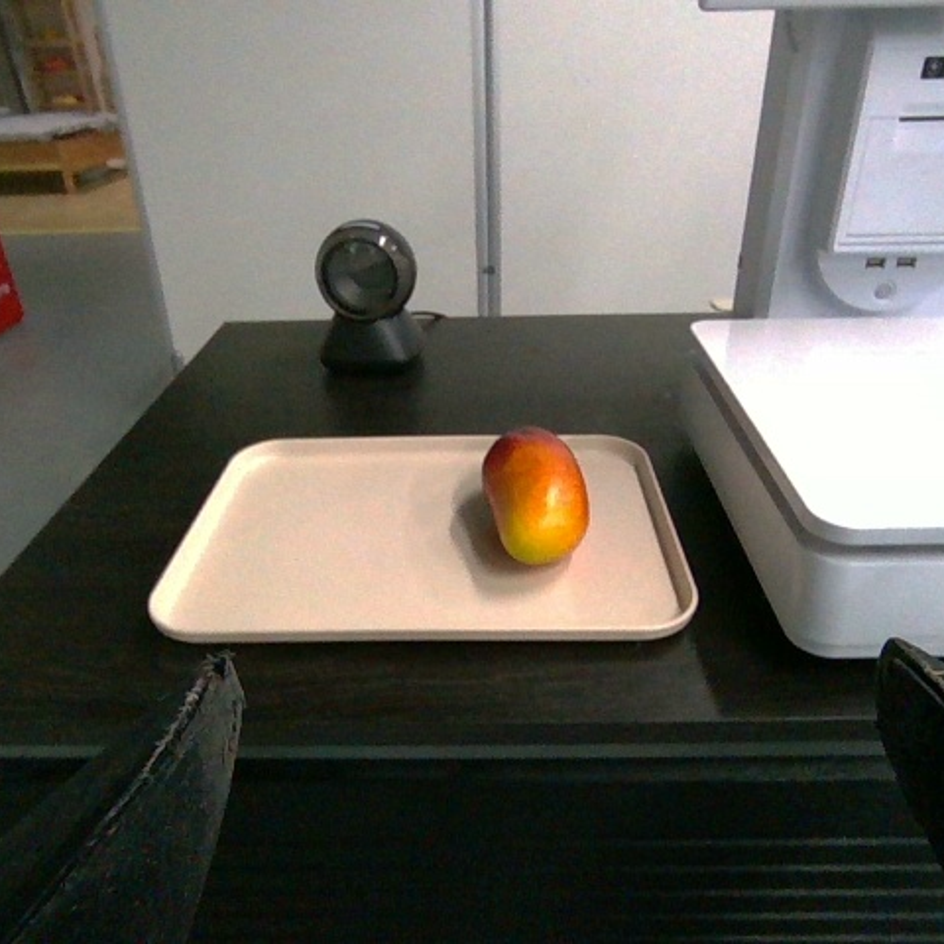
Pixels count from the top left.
0.11 m wide hole, the mango pass or not
(Y/N) Y
What's the 3D distance the mango to the tray? Use meters. 0.138 m
